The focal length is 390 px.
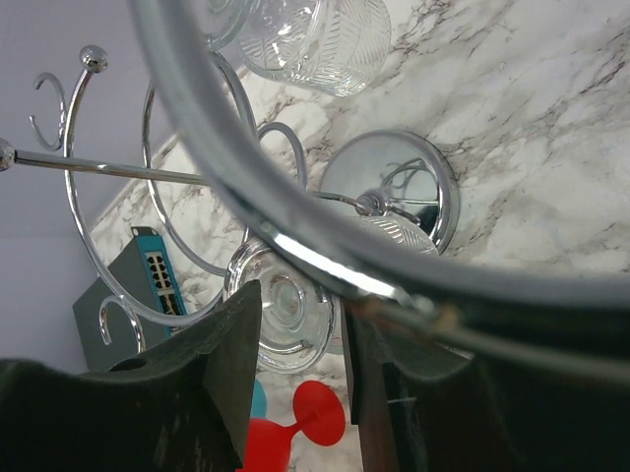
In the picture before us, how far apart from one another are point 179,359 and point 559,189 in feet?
1.022

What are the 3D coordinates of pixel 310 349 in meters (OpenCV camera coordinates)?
(-0.003, 0.042, 0.147)

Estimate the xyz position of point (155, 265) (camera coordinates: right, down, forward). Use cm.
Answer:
(-25.1, 4.2, 59.2)

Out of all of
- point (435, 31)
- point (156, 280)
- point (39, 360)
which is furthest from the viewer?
point (39, 360)

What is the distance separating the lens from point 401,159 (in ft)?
1.139

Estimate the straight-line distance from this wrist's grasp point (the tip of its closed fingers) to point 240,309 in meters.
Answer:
0.040

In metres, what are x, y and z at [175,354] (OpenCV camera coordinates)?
(-0.029, 0.024, 0.080)

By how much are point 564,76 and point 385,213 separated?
0.574 feet

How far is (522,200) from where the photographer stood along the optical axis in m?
0.311

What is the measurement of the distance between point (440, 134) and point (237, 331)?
11.79 inches

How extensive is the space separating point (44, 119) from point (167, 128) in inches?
6.15

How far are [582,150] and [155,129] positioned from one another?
1.775ft

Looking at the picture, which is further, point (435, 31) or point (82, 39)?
point (82, 39)

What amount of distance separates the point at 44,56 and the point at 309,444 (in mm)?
521

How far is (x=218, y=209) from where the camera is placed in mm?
539

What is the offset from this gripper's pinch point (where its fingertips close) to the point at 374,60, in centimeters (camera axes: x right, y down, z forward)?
(4.1, -13.0, 8.8)

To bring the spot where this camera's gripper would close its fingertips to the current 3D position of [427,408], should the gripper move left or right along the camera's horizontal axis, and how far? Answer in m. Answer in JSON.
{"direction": "right", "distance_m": 0.020}

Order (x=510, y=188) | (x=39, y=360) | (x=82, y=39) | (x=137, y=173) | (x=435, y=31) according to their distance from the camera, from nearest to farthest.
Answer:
(x=137, y=173), (x=510, y=188), (x=435, y=31), (x=82, y=39), (x=39, y=360)

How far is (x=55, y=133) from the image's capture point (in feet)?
1.691

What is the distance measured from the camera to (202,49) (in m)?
0.170

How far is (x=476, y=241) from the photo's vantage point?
33.3 centimetres

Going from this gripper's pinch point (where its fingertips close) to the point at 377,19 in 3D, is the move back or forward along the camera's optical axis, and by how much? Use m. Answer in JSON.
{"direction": "forward", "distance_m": 0.077}

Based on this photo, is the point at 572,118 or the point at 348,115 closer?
the point at 572,118

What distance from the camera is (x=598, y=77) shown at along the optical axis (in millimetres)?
277

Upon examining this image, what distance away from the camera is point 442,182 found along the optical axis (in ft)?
1.078

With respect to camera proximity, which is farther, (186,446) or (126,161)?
(126,161)

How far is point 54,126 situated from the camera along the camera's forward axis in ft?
1.641
